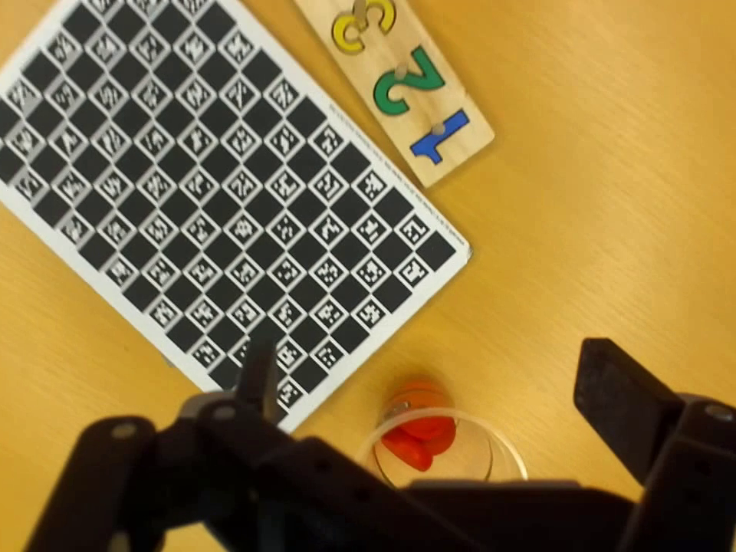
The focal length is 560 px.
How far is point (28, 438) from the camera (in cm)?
43.5
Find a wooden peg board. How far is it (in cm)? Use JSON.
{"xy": [372, 35], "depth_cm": 34.1}
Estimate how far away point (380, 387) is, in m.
0.400
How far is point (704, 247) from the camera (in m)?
0.360
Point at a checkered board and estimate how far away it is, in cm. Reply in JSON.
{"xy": [152, 135], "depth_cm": 36.4}
